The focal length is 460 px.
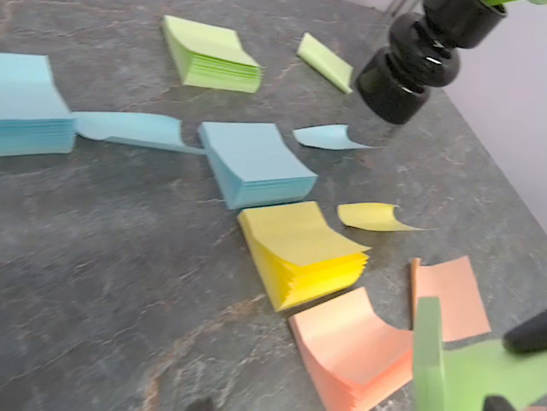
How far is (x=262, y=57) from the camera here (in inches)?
20.23

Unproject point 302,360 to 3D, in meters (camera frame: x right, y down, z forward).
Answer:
(0.023, 0.099, 0.330)

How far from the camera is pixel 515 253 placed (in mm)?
561

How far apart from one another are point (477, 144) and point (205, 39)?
453 millimetres

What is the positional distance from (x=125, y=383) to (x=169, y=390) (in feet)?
0.08

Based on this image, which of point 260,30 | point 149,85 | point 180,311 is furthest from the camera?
point 260,30

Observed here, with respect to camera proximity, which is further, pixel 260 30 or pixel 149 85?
pixel 260 30

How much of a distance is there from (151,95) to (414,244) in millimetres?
286

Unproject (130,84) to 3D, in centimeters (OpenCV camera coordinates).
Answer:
(-11.5, -9.5, 39.4)

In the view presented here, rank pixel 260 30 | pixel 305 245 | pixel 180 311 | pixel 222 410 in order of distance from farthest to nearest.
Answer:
1. pixel 260 30
2. pixel 305 245
3. pixel 180 311
4. pixel 222 410

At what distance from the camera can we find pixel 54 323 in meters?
0.27

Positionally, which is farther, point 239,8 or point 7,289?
point 239,8

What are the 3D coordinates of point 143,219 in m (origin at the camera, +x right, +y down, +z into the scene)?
(-0.086, 0.007, 0.333)

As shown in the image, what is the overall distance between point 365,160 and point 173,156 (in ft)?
0.73

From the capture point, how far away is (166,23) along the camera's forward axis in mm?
444

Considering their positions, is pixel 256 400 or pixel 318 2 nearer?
pixel 256 400

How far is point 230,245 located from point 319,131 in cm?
18.0

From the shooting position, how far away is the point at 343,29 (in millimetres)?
664

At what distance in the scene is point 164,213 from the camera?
342 mm

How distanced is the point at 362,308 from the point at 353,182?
5.62 inches

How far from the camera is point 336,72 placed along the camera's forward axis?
0.56 meters

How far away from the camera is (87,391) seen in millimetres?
263

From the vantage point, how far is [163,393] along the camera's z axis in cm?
27.9
